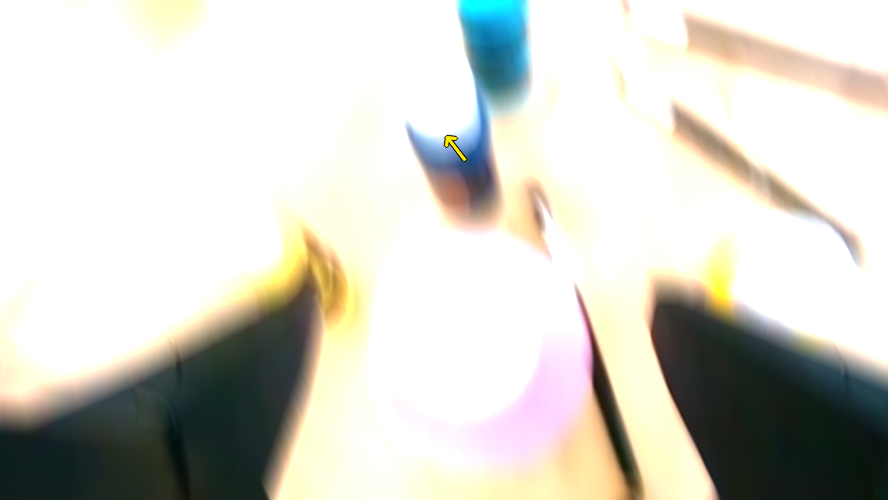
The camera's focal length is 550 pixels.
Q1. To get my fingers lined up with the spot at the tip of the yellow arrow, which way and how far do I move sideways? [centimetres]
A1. 0.5 cm to the left

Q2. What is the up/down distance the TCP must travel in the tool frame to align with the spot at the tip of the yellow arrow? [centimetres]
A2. 1.1 cm up

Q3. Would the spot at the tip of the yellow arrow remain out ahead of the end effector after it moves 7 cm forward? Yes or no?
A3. yes

